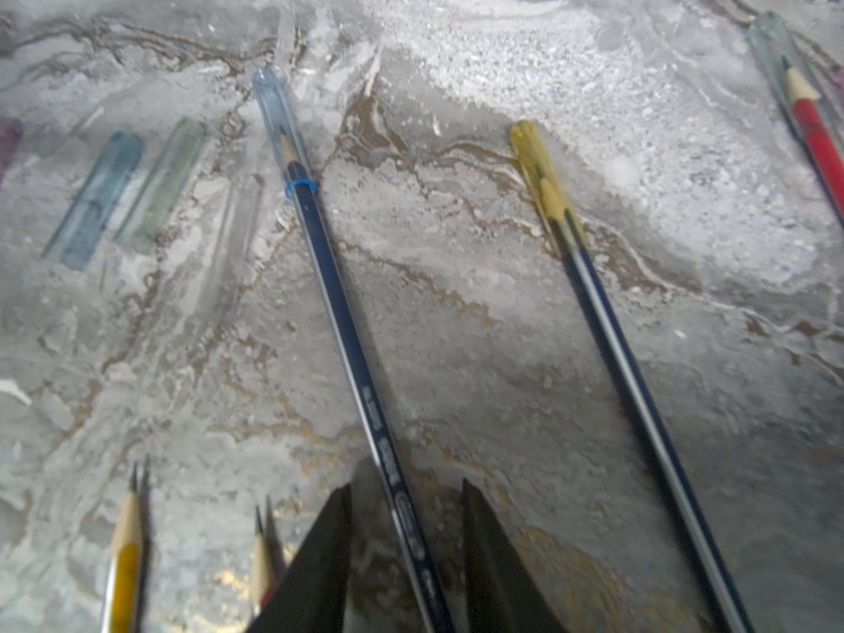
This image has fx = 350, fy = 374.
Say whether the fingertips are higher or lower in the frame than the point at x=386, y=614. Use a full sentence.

The fingertips are higher in the frame.

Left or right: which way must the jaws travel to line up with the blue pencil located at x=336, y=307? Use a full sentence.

Measured against the claw, the blue pencil located at x=336, y=307 lies left.

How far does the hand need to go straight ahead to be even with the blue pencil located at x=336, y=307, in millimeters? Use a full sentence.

Projected onto the approach axis, the distance from the fingertips to the blue pencil located at x=336, y=307 comes to 36 mm.

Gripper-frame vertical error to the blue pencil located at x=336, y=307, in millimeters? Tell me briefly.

It's 39 mm up.

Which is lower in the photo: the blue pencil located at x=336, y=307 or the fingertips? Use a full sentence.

The fingertips are lower in the photo.

